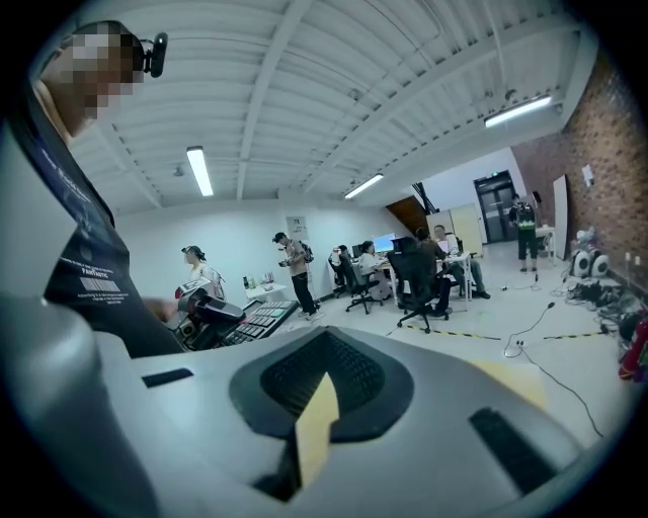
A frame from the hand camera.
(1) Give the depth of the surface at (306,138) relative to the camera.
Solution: Around 1.97 m
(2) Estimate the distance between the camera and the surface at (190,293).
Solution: Around 0.24 m
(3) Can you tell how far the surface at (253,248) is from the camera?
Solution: Around 3.07 m
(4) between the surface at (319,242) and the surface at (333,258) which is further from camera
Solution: The surface at (319,242)
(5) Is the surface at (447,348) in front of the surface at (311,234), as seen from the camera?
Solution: Yes
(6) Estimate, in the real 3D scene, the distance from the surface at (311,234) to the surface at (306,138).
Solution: Around 2.14 m
